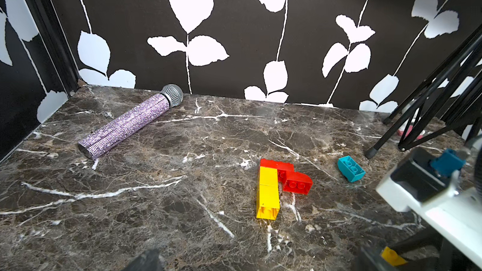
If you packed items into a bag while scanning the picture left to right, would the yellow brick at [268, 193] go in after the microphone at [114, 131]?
yes
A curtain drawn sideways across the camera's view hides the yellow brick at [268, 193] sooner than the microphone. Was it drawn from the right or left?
right
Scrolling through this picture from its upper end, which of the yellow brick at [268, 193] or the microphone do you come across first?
the microphone
